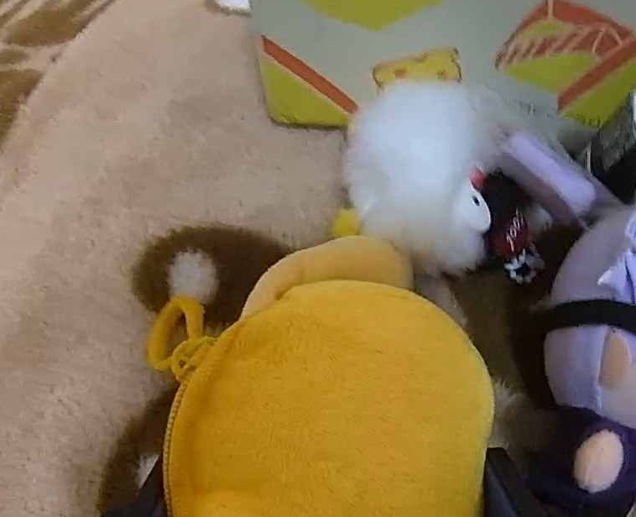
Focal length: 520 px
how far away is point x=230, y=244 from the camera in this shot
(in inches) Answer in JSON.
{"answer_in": 6.7}

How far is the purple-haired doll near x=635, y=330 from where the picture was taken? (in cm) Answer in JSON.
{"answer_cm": 10.3}

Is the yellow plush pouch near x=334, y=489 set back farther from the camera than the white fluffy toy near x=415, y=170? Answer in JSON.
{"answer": false}

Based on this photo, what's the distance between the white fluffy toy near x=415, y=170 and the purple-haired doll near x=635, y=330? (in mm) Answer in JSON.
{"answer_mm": 68}

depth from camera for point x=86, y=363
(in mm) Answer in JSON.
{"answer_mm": 155}

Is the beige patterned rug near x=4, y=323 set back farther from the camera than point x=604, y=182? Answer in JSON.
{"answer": true}

